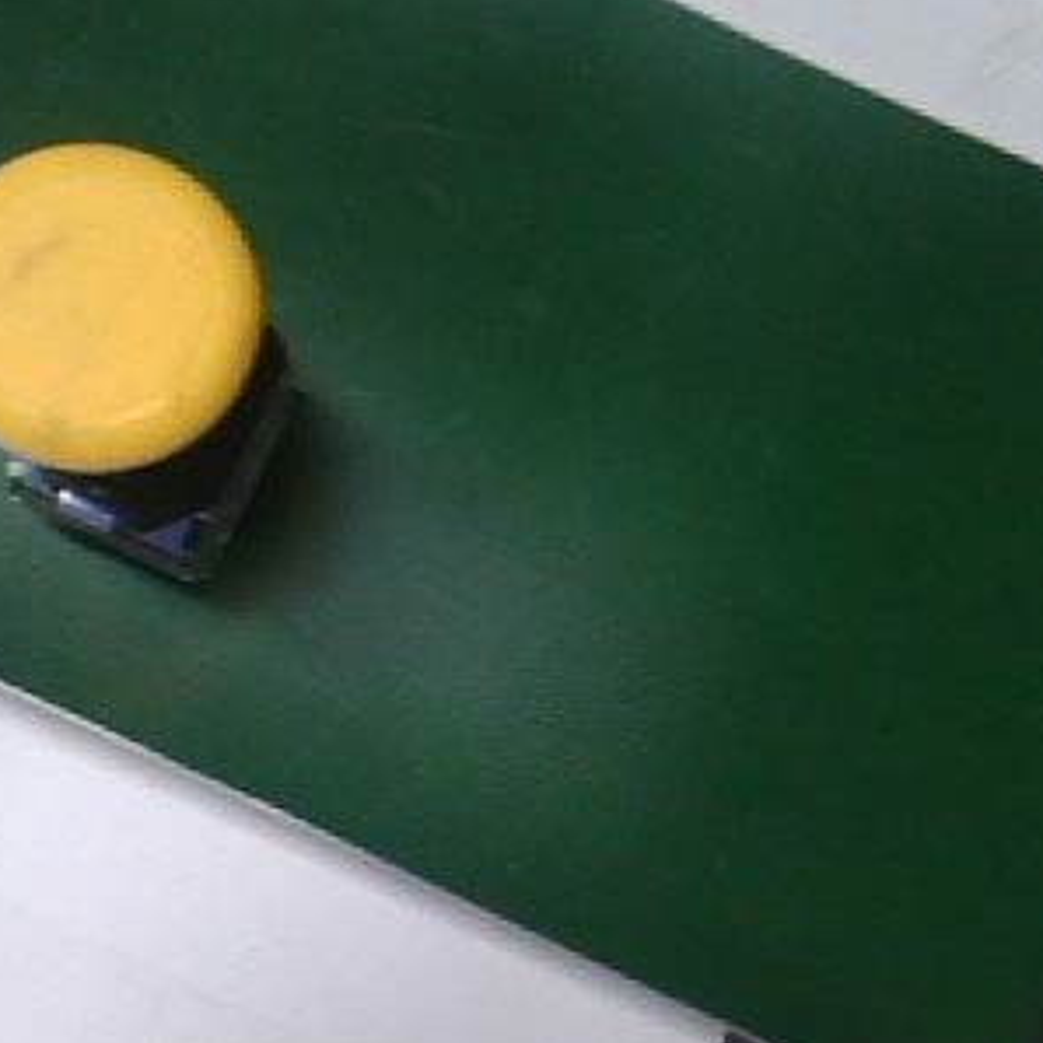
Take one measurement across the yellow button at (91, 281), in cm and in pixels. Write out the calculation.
Actual size ≈ 3.9 cm
Opposite edges: (91, 145), (91, 470)
Apparent size = 470 - 145 = 325 px
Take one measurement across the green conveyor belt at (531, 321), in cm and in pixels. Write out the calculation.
Actual size ≈ 14.2 cm
Opposite edges: (309, 817), (671, 9)
Apparent size = √((671 - 309)² + (817 - 9)²) = 885 px
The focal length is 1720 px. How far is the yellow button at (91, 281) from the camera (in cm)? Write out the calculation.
Depth = focal length · actual size / apparent size = 1720 · 3.9 / 325 = 20.6 cm
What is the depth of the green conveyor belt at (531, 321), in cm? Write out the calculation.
Depth = focal length · actual size / apparent size = 1720 · 14.2 / 885 = 27.6 cm
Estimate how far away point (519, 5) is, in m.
0.280
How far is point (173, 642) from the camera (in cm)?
26.2
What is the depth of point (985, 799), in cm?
26.5
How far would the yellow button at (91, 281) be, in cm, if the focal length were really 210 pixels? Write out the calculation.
Depth = focal length · actual size / apparent size = 210 · 3.9 / 325 = 2.5 cm
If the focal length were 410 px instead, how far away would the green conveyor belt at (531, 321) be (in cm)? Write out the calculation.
Depth = focal length · actual size / apparent size = 410 · 14.2 / 885 = 6.6 cm
